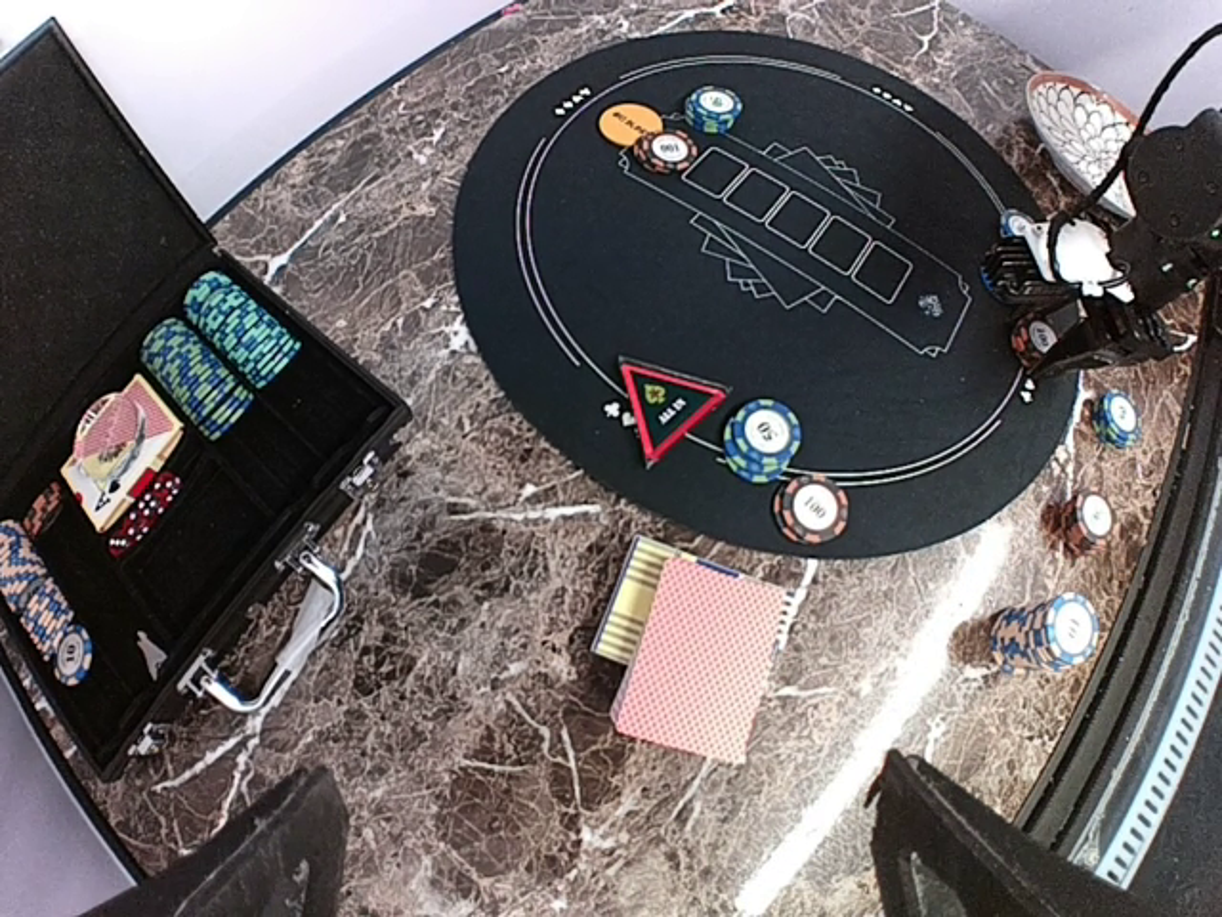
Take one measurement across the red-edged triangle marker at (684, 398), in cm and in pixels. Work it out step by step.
Physical size ≈ 5.8 cm
Opposite edges: (634, 413), (726, 387)
Size in pixels = sqrt((726 - 634)^2 + (413 - 387)^2) = 96 px
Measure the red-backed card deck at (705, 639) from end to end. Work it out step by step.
Physical size ≈ 8.7 cm
Opposite edges: (674, 747), (724, 574)
Size in pixels = sqrt((724 - 674)^2 + (747 - 574)^2) = 180 px
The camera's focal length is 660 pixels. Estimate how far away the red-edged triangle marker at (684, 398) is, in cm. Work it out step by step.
Distance from the camera = focal length * physical size / size in pixels = 660 * 5.8 / 96 = 39.9 cm
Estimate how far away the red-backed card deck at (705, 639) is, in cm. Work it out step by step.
Distance from the camera = focal length * physical size / size in pixels = 660 * 8.7 / 180 = 31.9 cm
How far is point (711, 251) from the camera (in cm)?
42.1
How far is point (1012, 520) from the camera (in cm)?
35.9
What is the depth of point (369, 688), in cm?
33.0
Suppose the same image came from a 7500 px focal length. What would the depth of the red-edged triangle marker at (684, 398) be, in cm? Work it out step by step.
Distance from the camera = focal length * physical size / size in pixels = 7500 * 5.8 / 96 = 453.1 cm
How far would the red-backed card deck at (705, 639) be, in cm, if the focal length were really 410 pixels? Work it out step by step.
Distance from the camera = focal length * physical size / size in pixels = 410 * 8.7 / 180 = 19.8 cm
